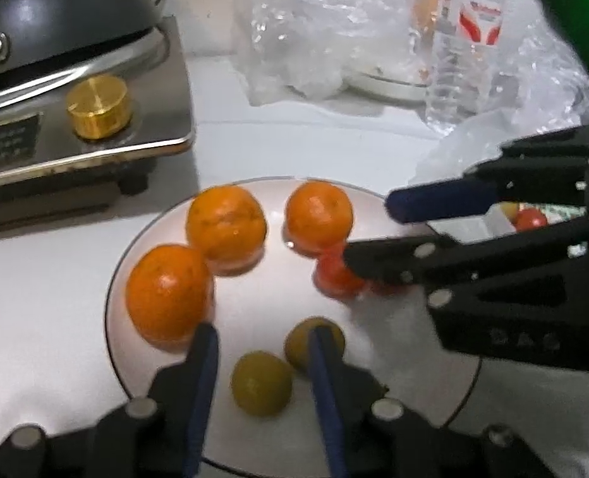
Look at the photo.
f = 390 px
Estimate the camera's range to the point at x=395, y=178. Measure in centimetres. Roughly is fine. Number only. 31
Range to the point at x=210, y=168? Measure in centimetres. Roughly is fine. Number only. 31
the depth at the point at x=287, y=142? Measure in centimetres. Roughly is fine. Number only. 35
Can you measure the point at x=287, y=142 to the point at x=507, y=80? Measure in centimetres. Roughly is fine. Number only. 25
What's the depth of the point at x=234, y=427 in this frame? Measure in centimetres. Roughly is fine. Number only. 14
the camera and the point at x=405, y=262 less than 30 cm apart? Yes.
